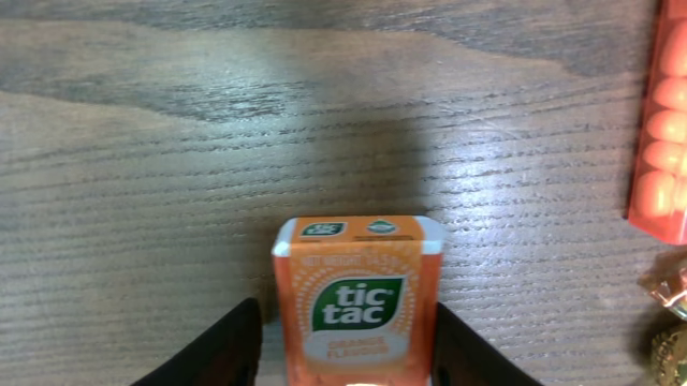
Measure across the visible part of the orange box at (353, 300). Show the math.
Actual size ≈ 3.6 cm
Edges: (279, 300), (436, 300)
Apparent size = 436 − 279 = 157 px
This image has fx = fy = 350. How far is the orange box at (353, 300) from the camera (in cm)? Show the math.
Depth = focal length × actual size / apparent size = 350 × 3.6 / 157 = 8.0 cm
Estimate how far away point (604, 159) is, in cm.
8.4
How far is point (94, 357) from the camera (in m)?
0.104
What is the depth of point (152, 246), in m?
0.092
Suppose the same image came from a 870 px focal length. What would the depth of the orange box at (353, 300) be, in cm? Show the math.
Depth = focal length × actual size / apparent size = 870 × 3.6 / 157 = 19.9 cm
